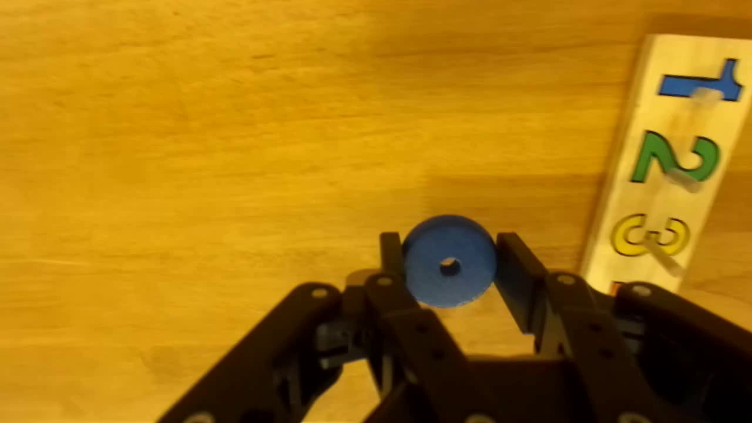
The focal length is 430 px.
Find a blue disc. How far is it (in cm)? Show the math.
Location: (447, 247)
Opposite edges: (446, 215), (455, 306)
Size in the image = sqrt((455 - 446)^2 + (306 - 215)^2) = 91 px
True size ≈ 3.5 cm
Distance from the camera = focal length * true size / size in the image = 430 * 3.5 / 91 = 16.5 cm
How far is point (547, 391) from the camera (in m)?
0.09
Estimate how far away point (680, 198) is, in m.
0.23
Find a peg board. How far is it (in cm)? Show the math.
Location: (680, 133)
Opposite edges: (616, 148), (722, 178)
Size in the image = sqrt((722 - 616)^2 + (178 - 148)^2) = 110 px
True size ≈ 5.7 cm
Distance from the camera = focal length * true size / size in the image = 430 * 5.7 / 110 = 22.3 cm
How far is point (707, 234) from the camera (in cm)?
25.2
